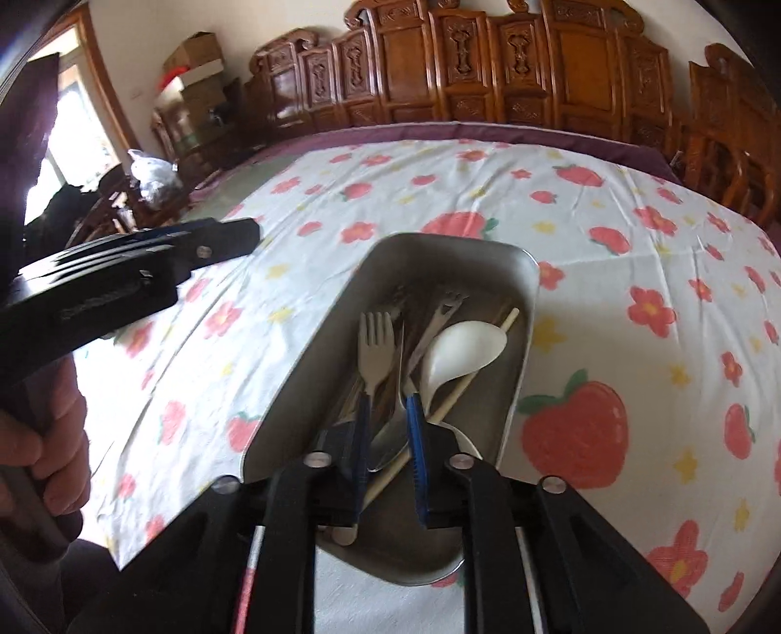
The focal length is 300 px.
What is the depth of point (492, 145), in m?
0.44
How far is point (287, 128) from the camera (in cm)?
130.2
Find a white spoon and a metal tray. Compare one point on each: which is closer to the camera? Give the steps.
White spoon: at (464, 346), depth ≈ 17.6 cm
Metal tray: at (394, 549), depth ≈ 13.9 cm
Comparison: 13.9 < 17.6
Closer: metal tray
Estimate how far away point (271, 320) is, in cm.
27.7
